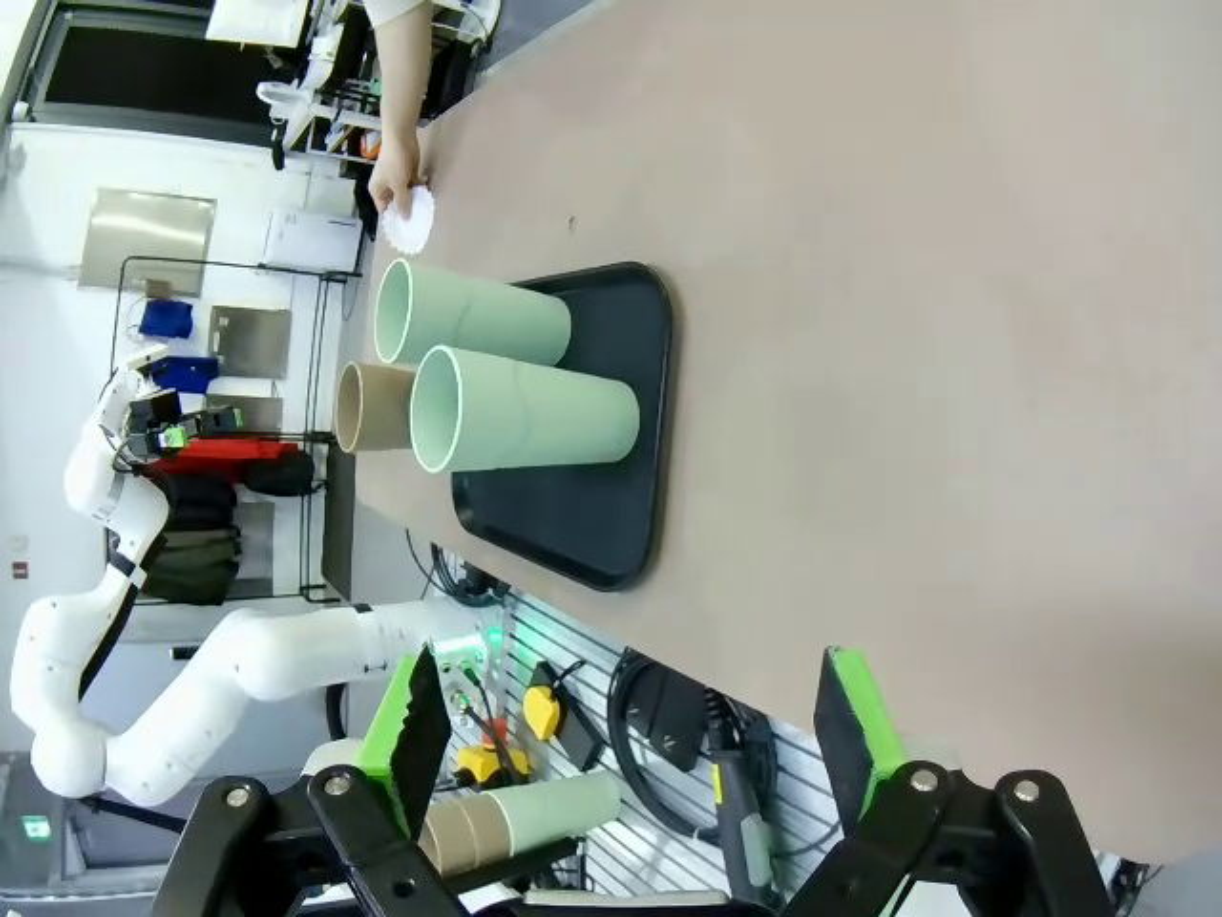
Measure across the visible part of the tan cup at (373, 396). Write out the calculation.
Actual span ≈ 7.8 cm
Opposite edges: (370, 449), (375, 365)
Span in the image = √((375 − 370)² + (449 − 365)²) = 84 px
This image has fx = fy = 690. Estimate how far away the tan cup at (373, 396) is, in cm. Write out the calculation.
Distance from the camera = focal length × actual span ÷ span in the image = 690 × 7.8 ÷ 84 = 64.1 cm
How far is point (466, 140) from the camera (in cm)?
80.9
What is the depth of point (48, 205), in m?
2.855
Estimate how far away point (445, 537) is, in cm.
81.6
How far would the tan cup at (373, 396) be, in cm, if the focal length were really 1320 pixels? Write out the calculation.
Distance from the camera = focal length × actual span ÷ span in the image = 1320 × 7.8 ÷ 84 = 122.6 cm
